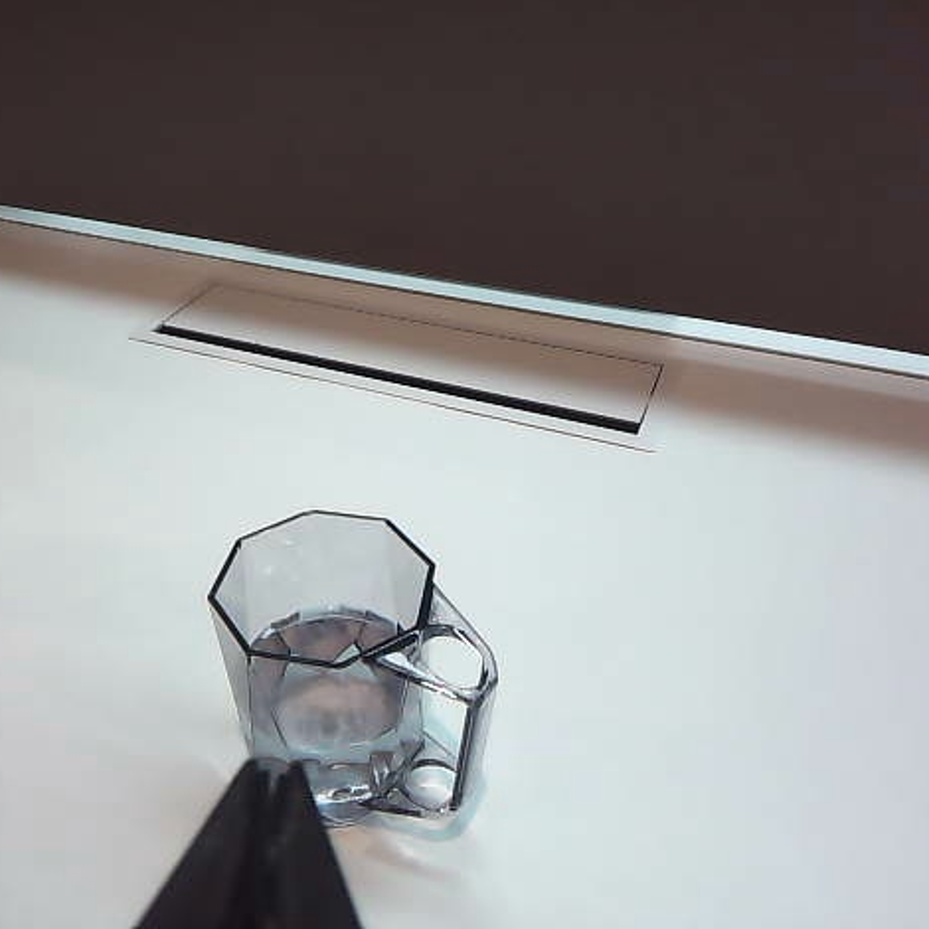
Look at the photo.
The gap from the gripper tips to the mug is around 0.282 meters.
